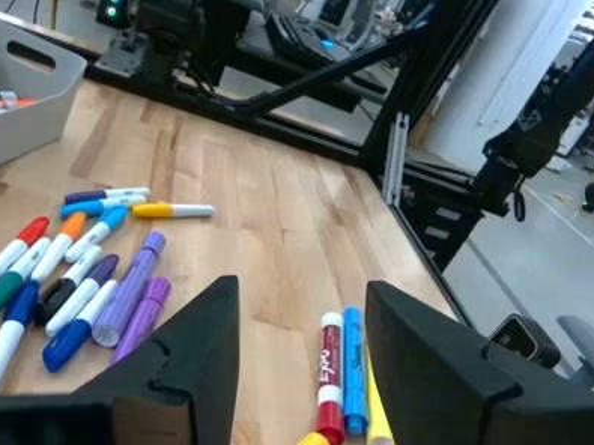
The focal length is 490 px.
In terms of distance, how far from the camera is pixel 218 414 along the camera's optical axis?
8.0 centimetres

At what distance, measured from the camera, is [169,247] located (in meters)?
0.419

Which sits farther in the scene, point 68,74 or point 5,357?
point 68,74

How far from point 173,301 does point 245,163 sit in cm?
31.5

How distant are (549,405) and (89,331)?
0.961 feet

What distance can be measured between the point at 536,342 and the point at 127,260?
1.192 ft

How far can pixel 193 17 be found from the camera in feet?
2.182

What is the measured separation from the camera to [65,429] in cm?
3.5

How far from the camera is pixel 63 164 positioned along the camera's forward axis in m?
0.457

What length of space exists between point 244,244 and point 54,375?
0.744ft

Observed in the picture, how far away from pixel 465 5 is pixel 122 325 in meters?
0.674

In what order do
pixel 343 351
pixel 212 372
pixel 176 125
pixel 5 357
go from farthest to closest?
pixel 176 125, pixel 343 351, pixel 5 357, pixel 212 372

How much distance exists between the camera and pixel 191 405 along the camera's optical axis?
0.061m

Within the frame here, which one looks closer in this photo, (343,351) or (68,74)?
(343,351)

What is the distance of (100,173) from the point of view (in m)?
0.475

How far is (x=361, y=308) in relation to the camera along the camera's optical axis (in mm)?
459

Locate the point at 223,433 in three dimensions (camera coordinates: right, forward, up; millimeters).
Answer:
(-13, 86, -38)

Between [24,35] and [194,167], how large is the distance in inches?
9.77

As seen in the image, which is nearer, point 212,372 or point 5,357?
point 212,372

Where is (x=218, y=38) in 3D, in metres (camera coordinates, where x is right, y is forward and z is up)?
(-0.184, 1.115, 0.429)

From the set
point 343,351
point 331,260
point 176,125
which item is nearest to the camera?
point 343,351

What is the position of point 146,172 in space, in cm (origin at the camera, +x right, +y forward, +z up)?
(-16.4, 51.7, 5.5)

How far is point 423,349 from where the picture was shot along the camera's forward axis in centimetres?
7.9
